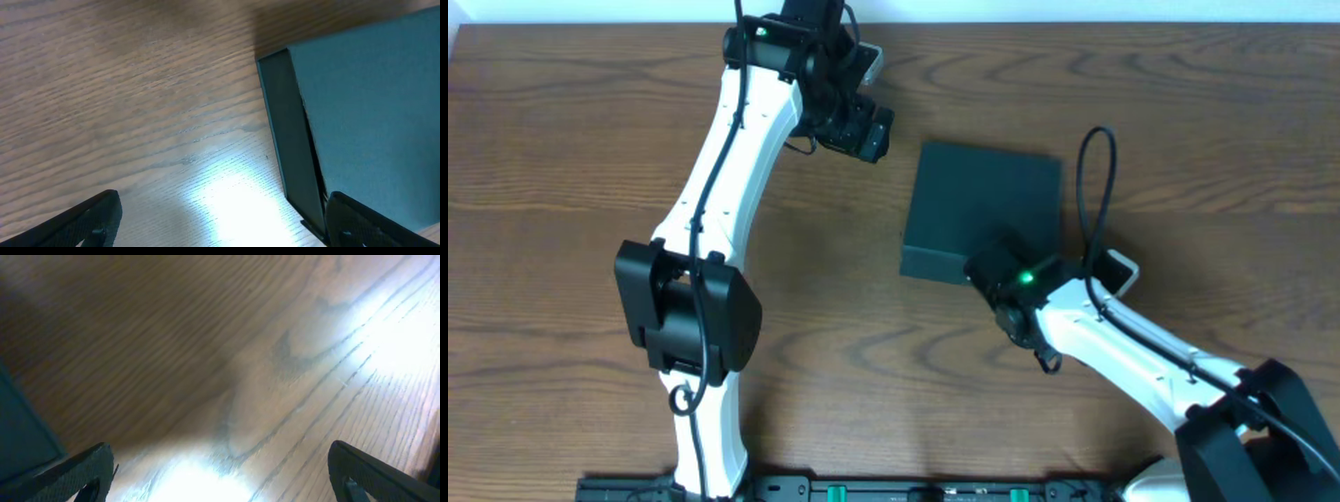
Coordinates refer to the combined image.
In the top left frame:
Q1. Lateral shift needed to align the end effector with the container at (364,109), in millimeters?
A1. Probably 119 millimeters to the right.

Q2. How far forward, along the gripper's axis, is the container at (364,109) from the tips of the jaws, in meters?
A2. The container at (364,109): 0.101 meters.

